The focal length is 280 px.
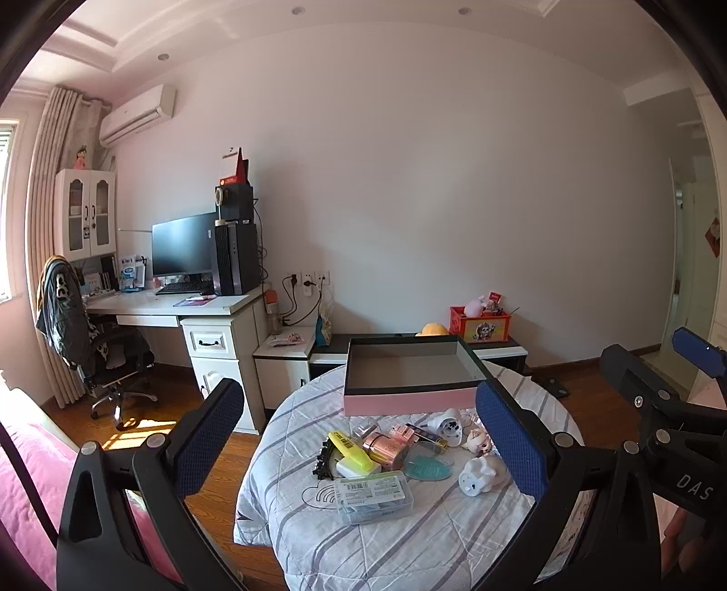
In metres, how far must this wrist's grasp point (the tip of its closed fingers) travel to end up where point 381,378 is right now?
0.48

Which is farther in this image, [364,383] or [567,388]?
[567,388]

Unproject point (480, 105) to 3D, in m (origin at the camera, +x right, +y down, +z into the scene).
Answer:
(0.795, -1.262, 1.366)

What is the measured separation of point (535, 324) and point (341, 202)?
4.985 feet

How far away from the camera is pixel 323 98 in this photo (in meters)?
1.40

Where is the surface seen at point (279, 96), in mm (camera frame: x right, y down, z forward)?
(-500, -1305, 1398)

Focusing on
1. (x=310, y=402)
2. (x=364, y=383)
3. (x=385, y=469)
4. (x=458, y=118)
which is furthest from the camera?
(x=458, y=118)

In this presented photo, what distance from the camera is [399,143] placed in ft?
4.78

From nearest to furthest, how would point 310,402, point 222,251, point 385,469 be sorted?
1. point 385,469
2. point 310,402
3. point 222,251

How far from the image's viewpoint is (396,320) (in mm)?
1683

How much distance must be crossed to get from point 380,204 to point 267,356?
1.04 metres

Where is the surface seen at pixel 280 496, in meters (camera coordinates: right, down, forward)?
(-0.102, 0.258, 0.291)

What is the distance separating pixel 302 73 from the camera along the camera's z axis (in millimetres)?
1356

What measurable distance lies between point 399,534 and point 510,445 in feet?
0.88

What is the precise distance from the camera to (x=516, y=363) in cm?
133.2

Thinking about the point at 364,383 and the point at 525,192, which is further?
the point at 525,192

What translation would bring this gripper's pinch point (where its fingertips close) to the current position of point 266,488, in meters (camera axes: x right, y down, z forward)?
(-0.125, 0.226, 0.176)

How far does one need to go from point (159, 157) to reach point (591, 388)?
142.43 inches

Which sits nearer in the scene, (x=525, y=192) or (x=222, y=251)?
(x=222, y=251)

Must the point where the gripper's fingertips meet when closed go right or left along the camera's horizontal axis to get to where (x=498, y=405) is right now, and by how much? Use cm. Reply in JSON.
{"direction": "right", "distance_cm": 5.0}

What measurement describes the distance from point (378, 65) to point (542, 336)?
216.4 cm

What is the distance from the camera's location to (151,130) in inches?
56.67

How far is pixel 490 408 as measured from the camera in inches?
3.59

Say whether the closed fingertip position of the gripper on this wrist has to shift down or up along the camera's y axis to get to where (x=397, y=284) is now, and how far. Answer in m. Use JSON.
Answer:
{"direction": "up", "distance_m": 0.122}

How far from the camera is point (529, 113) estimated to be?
1.35m

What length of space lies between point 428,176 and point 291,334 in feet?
4.02

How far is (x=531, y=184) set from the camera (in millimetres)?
1465
